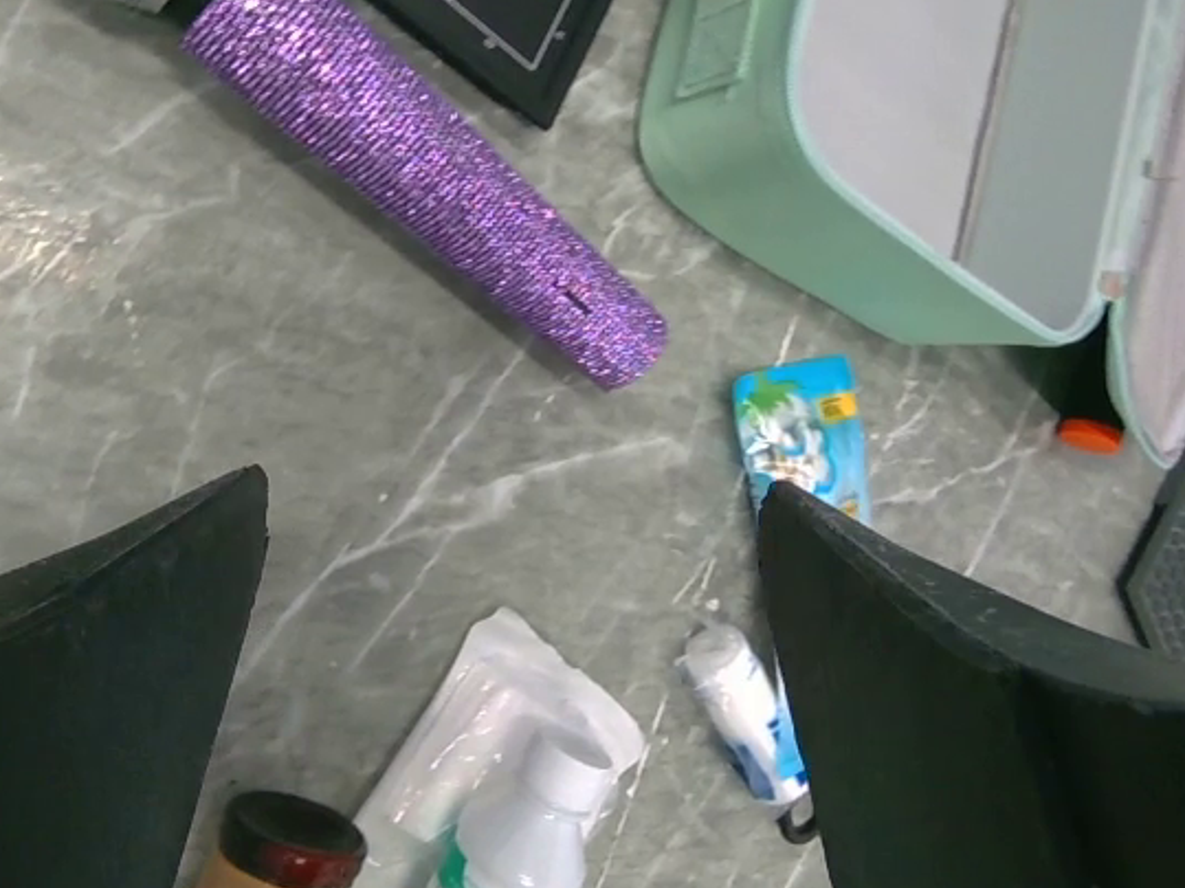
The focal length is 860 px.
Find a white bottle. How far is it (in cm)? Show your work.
Position in the image: (515, 858)
Edge pixels: (466, 808), (582, 860)
Apparent size = sqrt((582 - 466)^2 + (860 - 808)^2) = 127 px
Physical size: about 4.2 cm
Depth = focal length * physical size / apparent size = 860 * 4.2 / 127 = 28.4 cm
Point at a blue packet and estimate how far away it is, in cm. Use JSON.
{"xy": [794, 412], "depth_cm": 39.0}
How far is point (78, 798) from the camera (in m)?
0.089
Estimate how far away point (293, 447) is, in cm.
27.9
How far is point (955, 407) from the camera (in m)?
0.472
